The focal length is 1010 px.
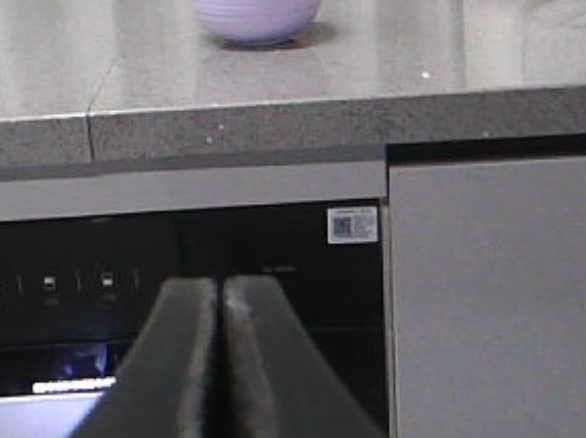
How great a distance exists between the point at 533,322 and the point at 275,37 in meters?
0.324

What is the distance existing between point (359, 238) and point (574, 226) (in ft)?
0.539

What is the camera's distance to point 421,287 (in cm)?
82.6

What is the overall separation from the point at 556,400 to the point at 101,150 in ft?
1.383

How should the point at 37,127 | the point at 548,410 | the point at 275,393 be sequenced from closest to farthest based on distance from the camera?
1. the point at 275,393
2. the point at 37,127
3. the point at 548,410

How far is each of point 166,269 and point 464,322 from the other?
0.240 m

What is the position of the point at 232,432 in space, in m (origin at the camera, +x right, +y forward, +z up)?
(-0.006, 0.101, -0.021)

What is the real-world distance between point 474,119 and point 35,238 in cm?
35.1

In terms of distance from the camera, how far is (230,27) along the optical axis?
35.33 inches

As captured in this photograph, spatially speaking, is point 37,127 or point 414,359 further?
point 414,359

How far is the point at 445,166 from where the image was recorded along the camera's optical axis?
30.89 inches

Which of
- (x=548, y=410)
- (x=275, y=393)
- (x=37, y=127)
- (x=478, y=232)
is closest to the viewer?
(x=275, y=393)

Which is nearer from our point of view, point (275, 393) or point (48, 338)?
point (275, 393)

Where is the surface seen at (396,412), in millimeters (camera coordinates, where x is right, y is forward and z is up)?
(84, 870, -157)

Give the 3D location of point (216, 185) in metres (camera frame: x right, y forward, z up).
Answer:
(-0.059, 0.786, 0.026)

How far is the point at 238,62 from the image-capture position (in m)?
0.871

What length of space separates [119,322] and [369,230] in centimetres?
21.5

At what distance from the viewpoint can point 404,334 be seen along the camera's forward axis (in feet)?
2.762

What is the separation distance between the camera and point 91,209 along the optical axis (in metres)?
0.789

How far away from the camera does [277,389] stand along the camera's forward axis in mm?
92

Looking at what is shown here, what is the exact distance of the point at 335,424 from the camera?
8.7 cm

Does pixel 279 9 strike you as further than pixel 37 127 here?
Yes

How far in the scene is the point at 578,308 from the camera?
2.748ft
